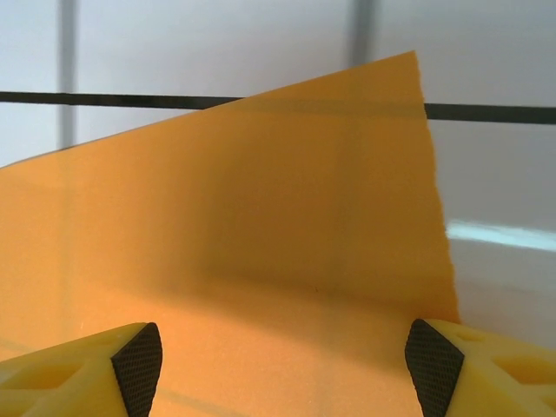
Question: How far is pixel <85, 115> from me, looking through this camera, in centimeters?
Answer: 11.8 centimeters

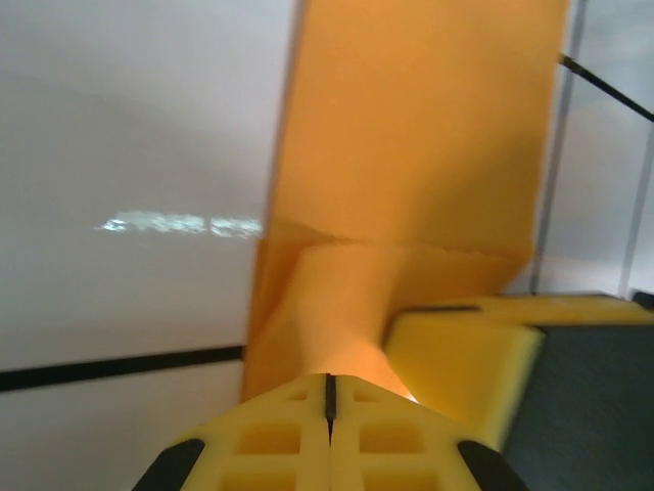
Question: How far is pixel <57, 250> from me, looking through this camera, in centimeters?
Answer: 6.9 centimeters

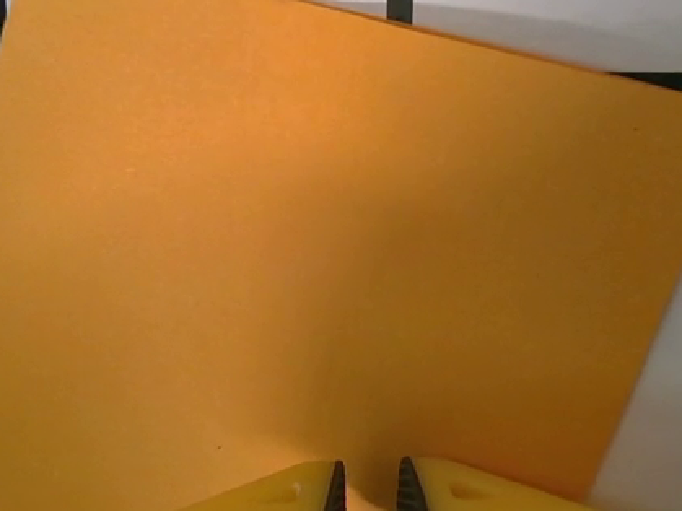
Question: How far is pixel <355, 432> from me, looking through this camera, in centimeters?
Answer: 9.5 centimeters

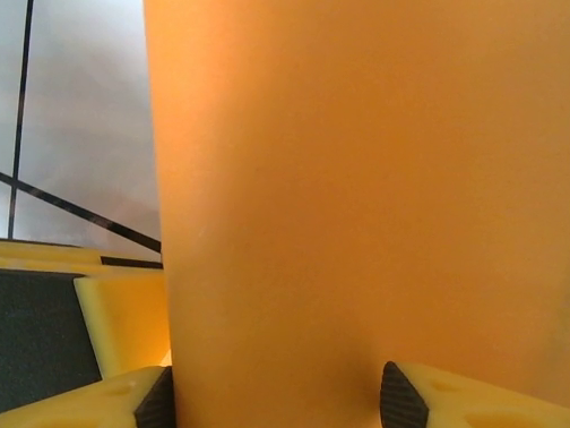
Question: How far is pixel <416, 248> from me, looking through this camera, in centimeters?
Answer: 9.5 centimeters

